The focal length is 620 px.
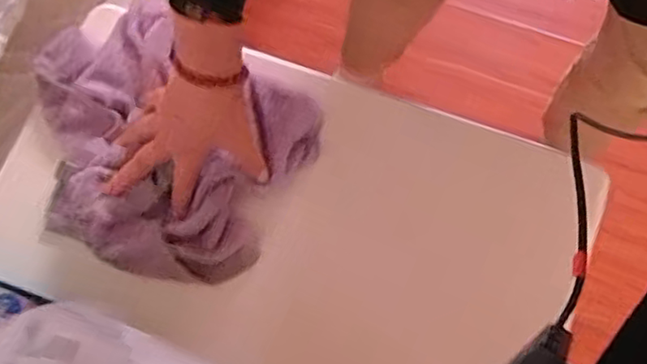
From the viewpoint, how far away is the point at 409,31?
0.985m

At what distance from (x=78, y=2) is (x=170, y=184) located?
1.294 feet

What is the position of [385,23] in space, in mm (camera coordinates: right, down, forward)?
(100, -243, 981)

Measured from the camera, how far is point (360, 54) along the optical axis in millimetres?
1058

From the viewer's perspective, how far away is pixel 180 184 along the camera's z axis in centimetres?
56.0

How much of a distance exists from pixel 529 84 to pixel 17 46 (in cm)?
71.8

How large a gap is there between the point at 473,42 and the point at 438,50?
0.193 ft

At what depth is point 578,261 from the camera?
1.075 ft

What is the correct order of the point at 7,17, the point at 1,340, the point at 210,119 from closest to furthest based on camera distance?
1. the point at 1,340
2. the point at 210,119
3. the point at 7,17

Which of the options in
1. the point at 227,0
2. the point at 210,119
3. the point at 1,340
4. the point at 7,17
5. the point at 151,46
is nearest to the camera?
the point at 1,340

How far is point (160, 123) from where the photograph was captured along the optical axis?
1.836 ft

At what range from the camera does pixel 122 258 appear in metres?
0.567

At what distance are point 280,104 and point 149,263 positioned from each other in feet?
0.609

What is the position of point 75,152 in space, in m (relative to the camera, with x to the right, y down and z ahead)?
(-0.222, -0.025, 0.602)

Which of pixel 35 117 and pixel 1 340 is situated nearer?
pixel 1 340

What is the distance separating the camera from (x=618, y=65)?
0.666 m

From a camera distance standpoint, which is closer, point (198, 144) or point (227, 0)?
point (227, 0)

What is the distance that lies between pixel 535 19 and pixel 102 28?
62.9 cm

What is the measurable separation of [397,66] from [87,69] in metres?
0.563

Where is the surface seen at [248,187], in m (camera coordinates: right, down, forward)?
(-0.064, 0.006, 0.563)

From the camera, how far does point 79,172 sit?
57.2 centimetres

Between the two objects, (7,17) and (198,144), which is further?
(7,17)

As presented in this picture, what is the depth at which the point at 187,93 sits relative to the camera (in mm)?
550
